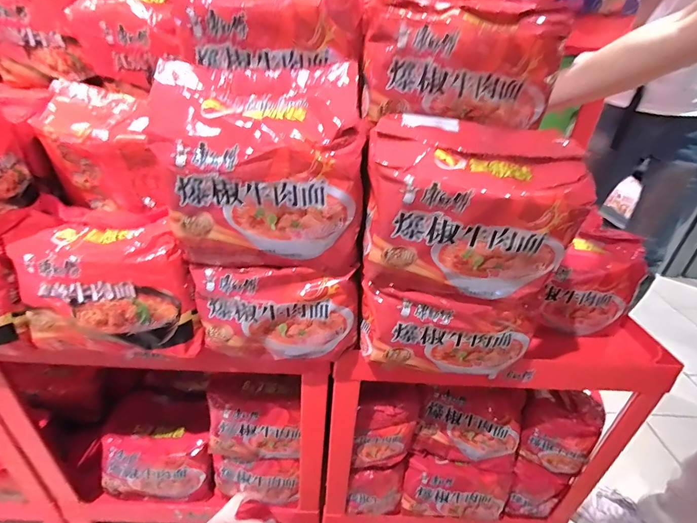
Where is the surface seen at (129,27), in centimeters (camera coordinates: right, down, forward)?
(-28.1, -30.2, 47.3)

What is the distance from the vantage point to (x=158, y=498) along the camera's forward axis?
0.697 metres

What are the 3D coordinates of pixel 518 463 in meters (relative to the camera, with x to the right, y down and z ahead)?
(0.316, 0.375, 0.651)

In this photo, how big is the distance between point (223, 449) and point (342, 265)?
17.44 inches

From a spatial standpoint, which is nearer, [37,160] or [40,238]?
[40,238]

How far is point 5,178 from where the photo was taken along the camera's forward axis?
410mm

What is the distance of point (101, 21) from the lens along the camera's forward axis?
47.2 centimetres

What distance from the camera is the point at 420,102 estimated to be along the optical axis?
14.86 inches

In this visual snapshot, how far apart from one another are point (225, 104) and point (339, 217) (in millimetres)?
152

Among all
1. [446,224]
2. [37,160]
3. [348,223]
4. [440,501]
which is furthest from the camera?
[440,501]

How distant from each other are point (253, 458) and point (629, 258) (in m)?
0.682

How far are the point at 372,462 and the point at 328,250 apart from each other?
43.1cm

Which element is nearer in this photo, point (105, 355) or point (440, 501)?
point (105, 355)

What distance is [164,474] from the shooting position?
667 millimetres

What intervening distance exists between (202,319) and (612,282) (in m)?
0.563

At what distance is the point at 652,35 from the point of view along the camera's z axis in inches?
20.28

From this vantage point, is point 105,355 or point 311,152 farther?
point 105,355

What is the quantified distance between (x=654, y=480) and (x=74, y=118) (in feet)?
4.404

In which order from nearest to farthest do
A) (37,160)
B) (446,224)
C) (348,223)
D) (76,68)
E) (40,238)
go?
1. (446,224)
2. (348,223)
3. (40,238)
4. (37,160)
5. (76,68)

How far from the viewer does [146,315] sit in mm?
409

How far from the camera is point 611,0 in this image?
55.8cm

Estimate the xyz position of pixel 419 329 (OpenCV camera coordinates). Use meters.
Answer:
(0.081, 0.077, 0.404)

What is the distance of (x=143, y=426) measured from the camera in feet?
2.298
